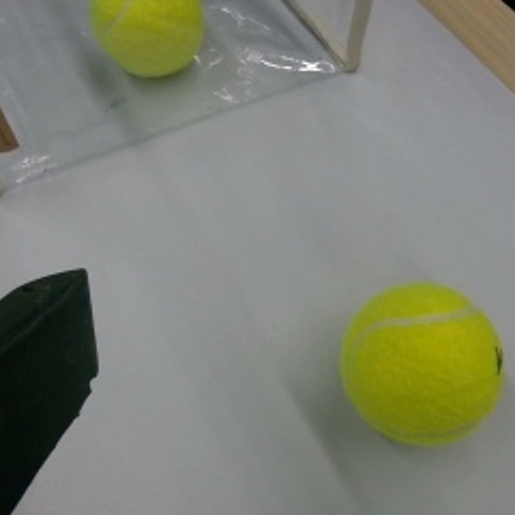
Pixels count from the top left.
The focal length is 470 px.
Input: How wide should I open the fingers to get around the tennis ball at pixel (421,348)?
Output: Best guess: 6 centimetres.
